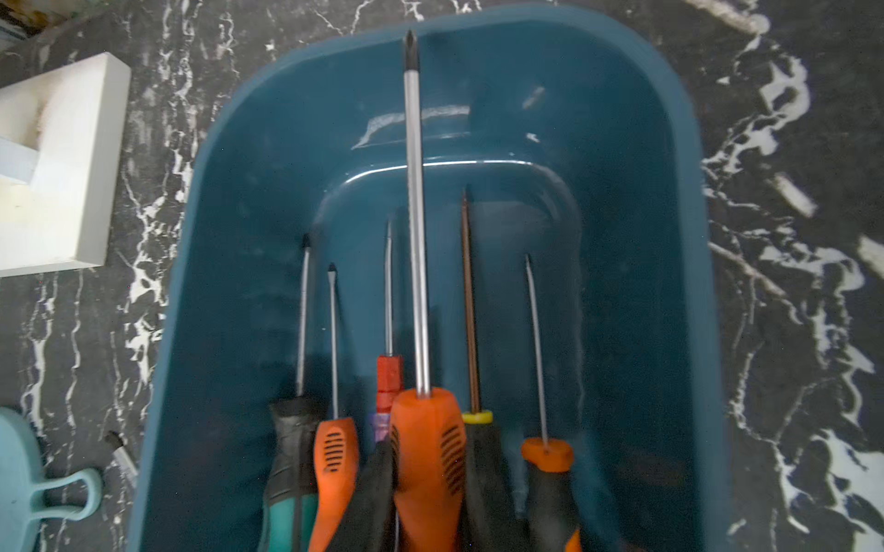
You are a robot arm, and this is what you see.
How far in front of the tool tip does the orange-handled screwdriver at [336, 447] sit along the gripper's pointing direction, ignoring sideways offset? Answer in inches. 1.0 inches
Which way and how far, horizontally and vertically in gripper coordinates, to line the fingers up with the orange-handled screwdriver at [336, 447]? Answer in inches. 1.6 inches left, 1.2 inches down
